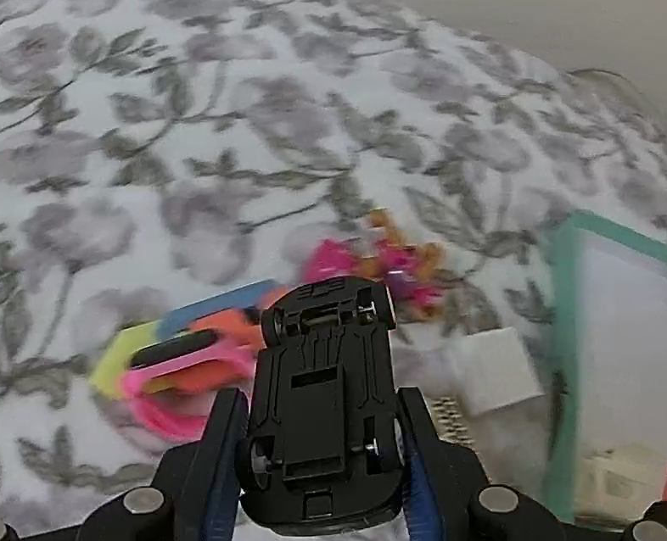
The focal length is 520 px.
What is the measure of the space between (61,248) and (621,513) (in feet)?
1.134

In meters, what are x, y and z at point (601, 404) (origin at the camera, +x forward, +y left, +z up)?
(0.297, -0.173, -0.086)

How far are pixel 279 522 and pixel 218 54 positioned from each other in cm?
35.4

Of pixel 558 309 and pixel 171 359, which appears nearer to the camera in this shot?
pixel 171 359

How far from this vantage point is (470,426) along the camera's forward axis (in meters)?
0.274

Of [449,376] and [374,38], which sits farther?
[374,38]

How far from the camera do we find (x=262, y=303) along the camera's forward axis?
26.0 cm

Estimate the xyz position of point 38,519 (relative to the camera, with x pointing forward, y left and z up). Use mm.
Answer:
(200, 140, -120)

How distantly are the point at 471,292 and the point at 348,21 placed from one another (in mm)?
262

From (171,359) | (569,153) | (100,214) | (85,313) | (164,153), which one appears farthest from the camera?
(569,153)

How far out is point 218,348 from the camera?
222mm

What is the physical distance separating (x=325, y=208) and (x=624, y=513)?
25.4cm

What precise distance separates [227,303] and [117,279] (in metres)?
0.067

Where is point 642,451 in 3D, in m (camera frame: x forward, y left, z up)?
(0.252, -0.181, -0.105)

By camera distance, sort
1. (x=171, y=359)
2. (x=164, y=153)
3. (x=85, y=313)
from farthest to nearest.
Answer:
(x=164, y=153), (x=85, y=313), (x=171, y=359)

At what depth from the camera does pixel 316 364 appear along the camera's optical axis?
120mm

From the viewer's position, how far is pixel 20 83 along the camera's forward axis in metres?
0.317

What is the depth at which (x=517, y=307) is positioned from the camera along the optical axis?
1.048 ft

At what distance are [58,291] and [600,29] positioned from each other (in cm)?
53.1

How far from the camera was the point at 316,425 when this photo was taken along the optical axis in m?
0.105

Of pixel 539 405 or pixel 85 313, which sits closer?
pixel 85 313

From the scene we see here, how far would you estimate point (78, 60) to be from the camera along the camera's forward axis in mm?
337

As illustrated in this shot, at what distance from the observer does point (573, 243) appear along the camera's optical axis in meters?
0.316
